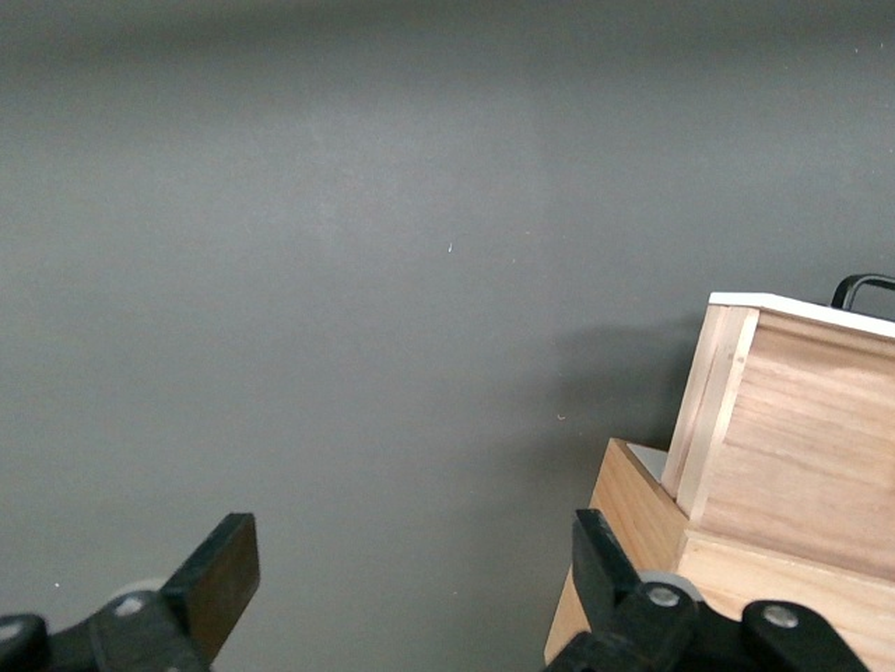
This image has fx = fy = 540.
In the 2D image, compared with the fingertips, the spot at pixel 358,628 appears lower.
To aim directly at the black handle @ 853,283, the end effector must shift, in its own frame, up.
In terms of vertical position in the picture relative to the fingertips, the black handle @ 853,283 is further up.
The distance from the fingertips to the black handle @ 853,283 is 0.384 meters.
